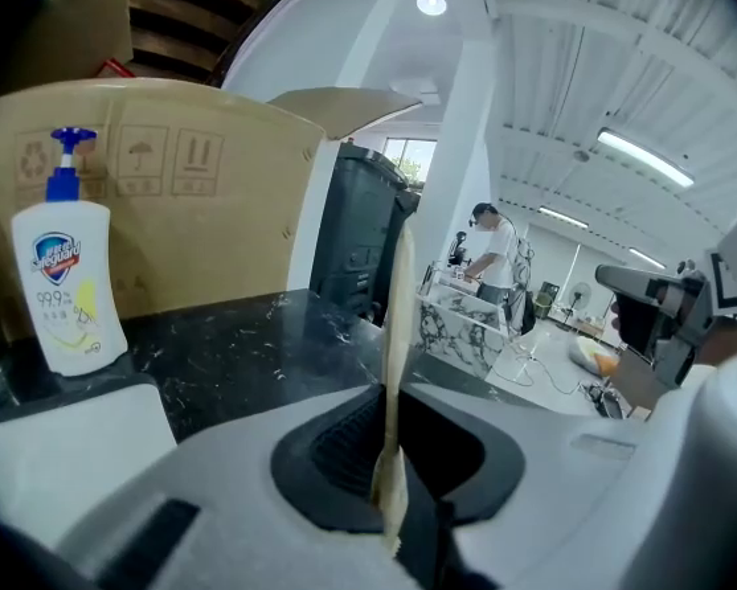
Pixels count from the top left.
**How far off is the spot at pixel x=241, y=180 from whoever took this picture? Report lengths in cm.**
Roughly 19.9 cm.

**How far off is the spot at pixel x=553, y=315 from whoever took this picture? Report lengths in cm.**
Roughly 432.1 cm.

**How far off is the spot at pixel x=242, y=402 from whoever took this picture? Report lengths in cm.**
Roughly 14.9 cm.

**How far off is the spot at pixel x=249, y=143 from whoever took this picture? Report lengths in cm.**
Roughly 17.7 cm.

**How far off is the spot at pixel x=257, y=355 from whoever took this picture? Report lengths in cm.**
Roughly 20.5 cm.

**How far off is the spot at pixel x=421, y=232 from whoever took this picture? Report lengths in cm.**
Roughly 117.7 cm.

